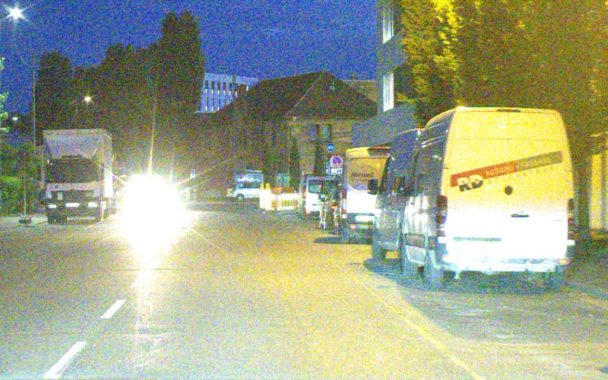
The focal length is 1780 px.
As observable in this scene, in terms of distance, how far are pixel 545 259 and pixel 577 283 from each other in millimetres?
2806

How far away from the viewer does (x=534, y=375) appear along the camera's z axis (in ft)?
46.7

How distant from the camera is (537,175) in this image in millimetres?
24698

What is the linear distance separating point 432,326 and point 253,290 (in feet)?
18.9

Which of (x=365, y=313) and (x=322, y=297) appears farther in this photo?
(x=322, y=297)

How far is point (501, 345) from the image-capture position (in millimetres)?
16928

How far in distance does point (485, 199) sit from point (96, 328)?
8.21 m

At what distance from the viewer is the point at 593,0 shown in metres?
38.2

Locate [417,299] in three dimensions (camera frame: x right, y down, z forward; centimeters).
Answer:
(147, 141, 2319)

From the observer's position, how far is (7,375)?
13.7m

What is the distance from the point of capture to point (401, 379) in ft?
45.2

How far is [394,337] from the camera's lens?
17465 millimetres

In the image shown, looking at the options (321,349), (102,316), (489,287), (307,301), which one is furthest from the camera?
(489,287)

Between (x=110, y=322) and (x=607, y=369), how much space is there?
6.10 m

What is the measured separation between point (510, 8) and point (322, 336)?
2143 cm

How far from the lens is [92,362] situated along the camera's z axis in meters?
14.6

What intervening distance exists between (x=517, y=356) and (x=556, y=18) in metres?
23.2

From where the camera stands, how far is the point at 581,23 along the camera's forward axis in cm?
3775

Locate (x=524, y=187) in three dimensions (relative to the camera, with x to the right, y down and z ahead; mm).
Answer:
(3045, -33, 24769)

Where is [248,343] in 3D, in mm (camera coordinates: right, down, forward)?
(-517, 1425, 16574)

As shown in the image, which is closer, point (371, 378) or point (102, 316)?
point (371, 378)

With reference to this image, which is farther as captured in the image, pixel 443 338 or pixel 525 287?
pixel 525 287

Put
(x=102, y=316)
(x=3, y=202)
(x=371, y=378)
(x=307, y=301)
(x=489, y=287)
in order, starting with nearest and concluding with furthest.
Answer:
(x=371, y=378) < (x=102, y=316) < (x=307, y=301) < (x=489, y=287) < (x=3, y=202)
